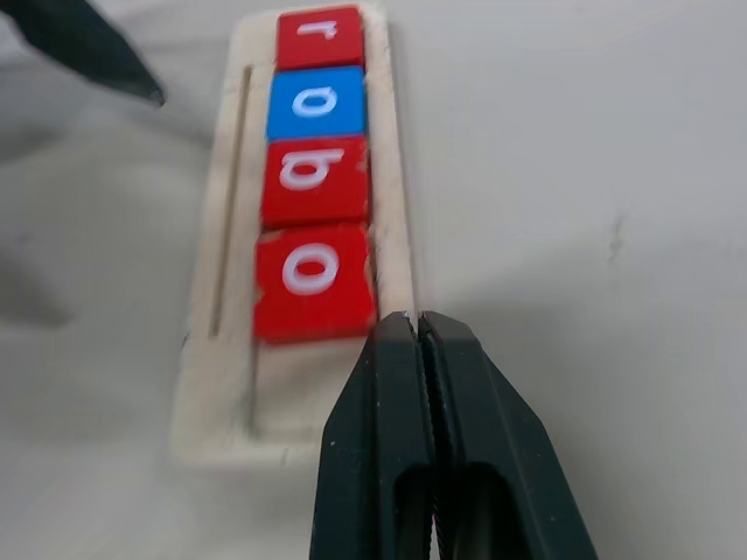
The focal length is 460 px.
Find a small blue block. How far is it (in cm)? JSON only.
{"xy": [312, 102], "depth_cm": 14.9}
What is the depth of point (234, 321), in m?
0.121
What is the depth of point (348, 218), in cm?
12.7
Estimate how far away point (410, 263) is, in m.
0.125
